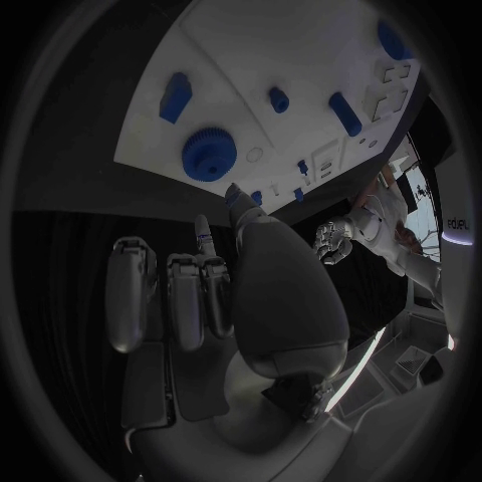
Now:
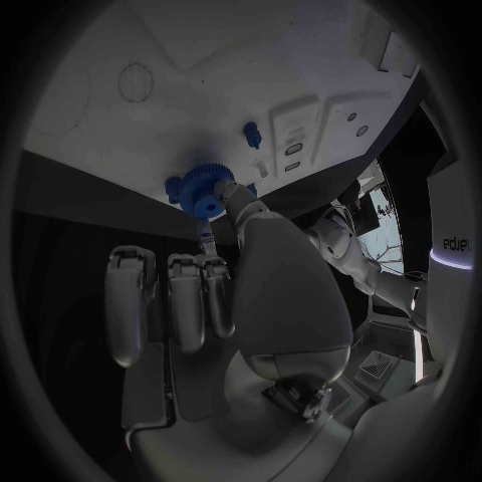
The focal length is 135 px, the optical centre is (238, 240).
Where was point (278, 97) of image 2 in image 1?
[316, 147]
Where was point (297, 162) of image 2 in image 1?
[329, 171]
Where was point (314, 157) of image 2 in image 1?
[340, 166]
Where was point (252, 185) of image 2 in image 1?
[298, 188]
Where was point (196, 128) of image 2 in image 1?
[275, 167]
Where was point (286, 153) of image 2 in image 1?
[321, 169]
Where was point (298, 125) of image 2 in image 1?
[327, 156]
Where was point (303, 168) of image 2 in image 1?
[333, 173]
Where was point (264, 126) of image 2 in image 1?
[309, 161]
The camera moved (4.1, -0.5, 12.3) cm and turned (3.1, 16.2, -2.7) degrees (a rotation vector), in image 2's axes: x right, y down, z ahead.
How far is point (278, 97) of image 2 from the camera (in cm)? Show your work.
Same point in image 1: (316, 147)
Lens distortion: too large to triangulate
Depth ≈ 9.2 cm
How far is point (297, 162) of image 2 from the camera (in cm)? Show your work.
Same point in image 1: (329, 171)
Lens distortion: too large to triangulate
Depth ≈ 18.1 cm
